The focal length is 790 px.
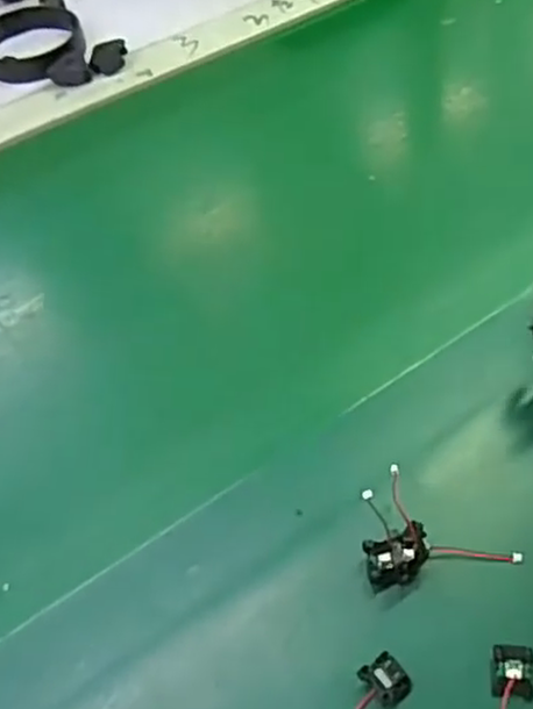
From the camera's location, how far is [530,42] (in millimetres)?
1022

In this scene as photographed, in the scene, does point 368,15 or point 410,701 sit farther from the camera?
point 368,15

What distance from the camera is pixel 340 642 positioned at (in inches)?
17.22

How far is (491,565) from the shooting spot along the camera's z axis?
1.453ft

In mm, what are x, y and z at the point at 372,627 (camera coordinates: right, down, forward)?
(59, 148, 439)

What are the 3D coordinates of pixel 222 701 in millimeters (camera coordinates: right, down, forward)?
(-21, 180, 430)

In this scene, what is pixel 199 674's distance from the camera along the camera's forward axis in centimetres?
43.8

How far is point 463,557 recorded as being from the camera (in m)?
0.448

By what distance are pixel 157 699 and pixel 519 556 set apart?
0.684 ft

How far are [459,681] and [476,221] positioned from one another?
0.805 m

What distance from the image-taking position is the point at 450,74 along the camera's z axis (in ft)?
3.151

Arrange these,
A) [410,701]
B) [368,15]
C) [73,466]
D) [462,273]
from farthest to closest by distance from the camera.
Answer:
[462,273]
[368,15]
[73,466]
[410,701]

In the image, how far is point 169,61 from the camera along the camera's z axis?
750 millimetres

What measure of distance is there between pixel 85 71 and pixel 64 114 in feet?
0.146

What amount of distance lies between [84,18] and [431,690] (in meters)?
0.698

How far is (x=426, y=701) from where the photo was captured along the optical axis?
0.415 metres

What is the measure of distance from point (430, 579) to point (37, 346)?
32.8 cm

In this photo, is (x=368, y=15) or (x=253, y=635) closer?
(x=253, y=635)

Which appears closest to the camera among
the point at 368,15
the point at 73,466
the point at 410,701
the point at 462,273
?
the point at 410,701

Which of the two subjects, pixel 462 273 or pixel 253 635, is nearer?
pixel 253 635

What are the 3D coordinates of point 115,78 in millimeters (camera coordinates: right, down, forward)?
(-139, -257, 737)

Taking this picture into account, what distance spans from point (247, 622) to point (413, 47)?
73.1cm

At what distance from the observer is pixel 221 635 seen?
447mm
